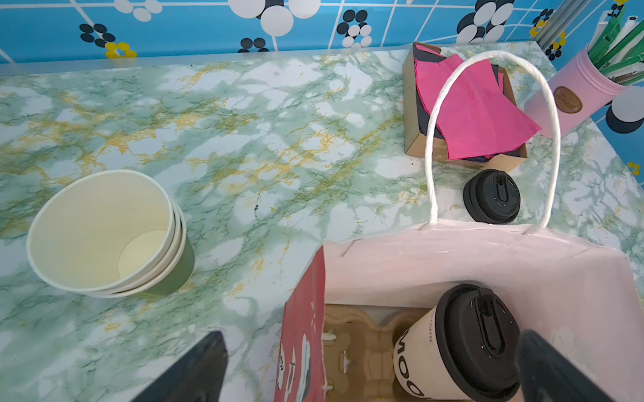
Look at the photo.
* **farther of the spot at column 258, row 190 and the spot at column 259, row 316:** The spot at column 258, row 190
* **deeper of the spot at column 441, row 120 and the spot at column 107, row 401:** The spot at column 441, row 120
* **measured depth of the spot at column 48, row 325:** 35.6 centimetres
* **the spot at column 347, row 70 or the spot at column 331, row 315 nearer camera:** The spot at column 331, row 315
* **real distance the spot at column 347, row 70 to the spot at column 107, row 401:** 52.1 centimetres
